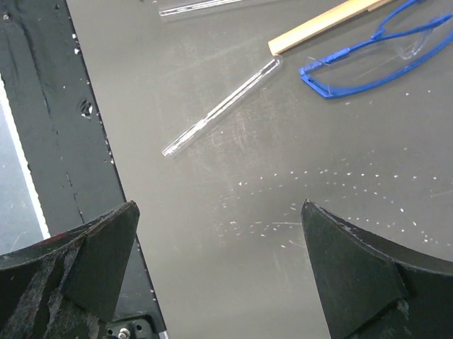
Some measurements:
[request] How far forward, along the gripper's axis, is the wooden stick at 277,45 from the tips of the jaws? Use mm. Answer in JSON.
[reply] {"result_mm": 171}
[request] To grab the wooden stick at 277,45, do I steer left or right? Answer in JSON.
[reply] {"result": "right"}
